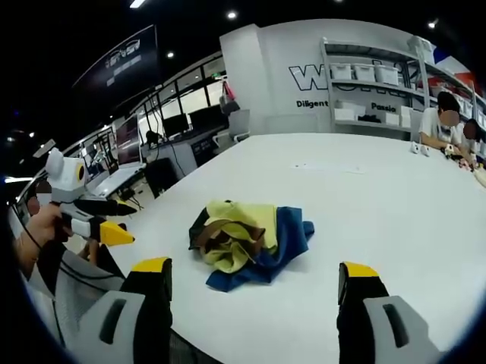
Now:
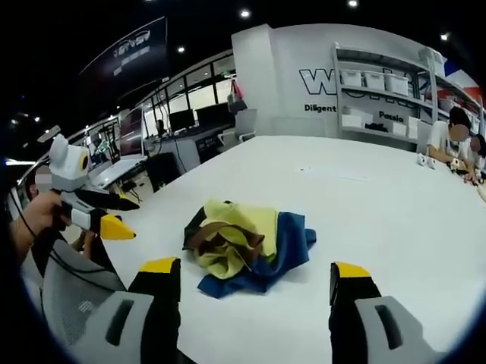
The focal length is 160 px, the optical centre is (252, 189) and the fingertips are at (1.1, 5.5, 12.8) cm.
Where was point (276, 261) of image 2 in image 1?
[277, 252]
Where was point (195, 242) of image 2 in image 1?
[201, 241]
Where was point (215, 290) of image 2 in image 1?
[223, 284]
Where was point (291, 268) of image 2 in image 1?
[292, 258]
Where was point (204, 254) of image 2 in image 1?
[210, 251]
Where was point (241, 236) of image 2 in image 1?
[244, 231]
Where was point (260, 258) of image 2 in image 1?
[263, 251]
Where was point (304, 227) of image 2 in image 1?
[301, 219]
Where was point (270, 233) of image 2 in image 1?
[270, 227]
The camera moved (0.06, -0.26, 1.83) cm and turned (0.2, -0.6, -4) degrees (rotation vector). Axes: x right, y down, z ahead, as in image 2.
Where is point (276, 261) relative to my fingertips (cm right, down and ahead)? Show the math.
In image 1: (277, 252)
Lens distortion: small
Without the rotation = (277, 252) rotated by (-0.2, 0.6, 4) degrees = (274, 254)
Shift in y = 254 - 261 = -7 px, too small to triangulate
Depth by eye ≈ 21.1 cm
Right of the camera ≈ 3.4 cm
Down from the camera ≈ 10.2 cm
Offset = (right, down, depth) - fingertips = (3.4, 10.2, 21.1) - (1.1, 5.5, 12.8) = (2.3, 4.7, 8.3) cm
Would closing now pinch that exact spot? no
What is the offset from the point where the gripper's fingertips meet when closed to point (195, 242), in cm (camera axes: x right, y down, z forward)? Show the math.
In image 1: (201, 241)
Lens distortion: small
Without the rotation = (201, 241) rotated by (-0.2, 0.6, 4) degrees = (199, 238)
Shift in x = 199 - 195 = 4 px, too small to triangulate
Depth by eye ≈ 22.2 cm
Right of the camera ≈ -8.6 cm
Down from the camera ≈ 7.9 cm
Offset = (right, down, depth) - fingertips = (-8.6, 7.9, 22.2) - (1.1, 5.5, 12.8) = (-9.7, 2.4, 9.4) cm
Would closing now pinch that exact spot? no
